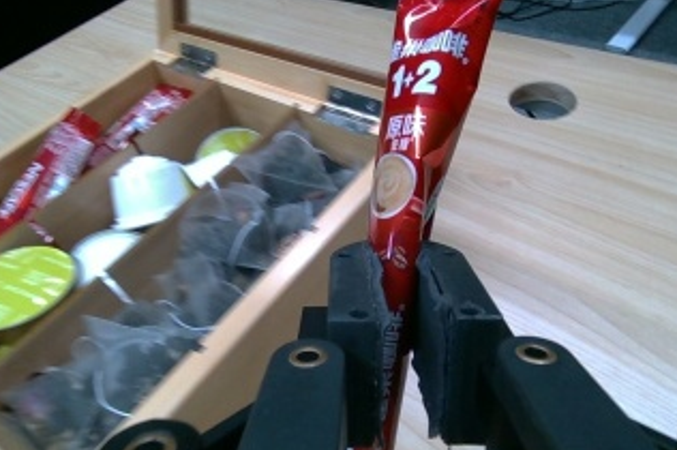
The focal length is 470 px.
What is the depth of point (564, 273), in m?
0.261
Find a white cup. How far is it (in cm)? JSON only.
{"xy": [151, 185], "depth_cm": 25.1}
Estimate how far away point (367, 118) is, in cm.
25.5
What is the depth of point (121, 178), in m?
0.252
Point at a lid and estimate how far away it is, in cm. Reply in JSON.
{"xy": [18, 283], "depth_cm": 21.8}
